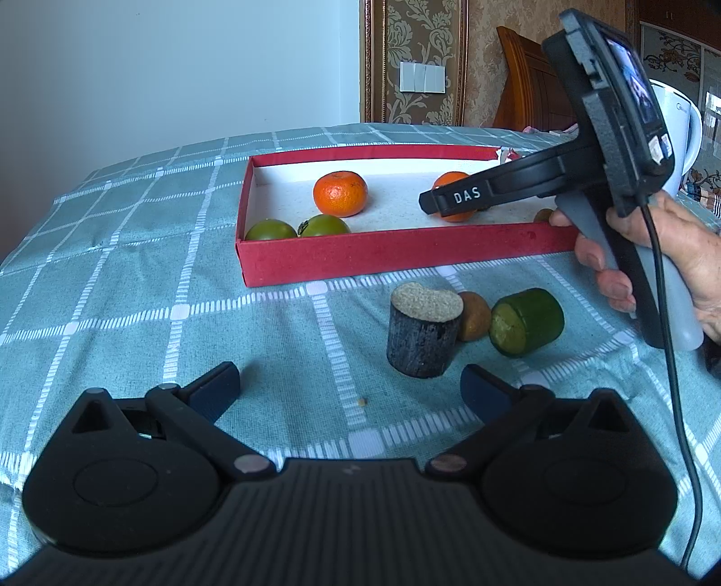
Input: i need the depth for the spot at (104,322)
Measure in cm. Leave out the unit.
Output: 18.0
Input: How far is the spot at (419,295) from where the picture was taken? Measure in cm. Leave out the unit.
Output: 16.0
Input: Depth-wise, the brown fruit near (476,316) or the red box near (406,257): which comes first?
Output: brown fruit
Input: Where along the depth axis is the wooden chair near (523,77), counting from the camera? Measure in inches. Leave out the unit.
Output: 37.2
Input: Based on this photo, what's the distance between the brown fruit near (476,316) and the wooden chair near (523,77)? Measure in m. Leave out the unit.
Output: 1.243
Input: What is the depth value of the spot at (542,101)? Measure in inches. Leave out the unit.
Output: 41.4
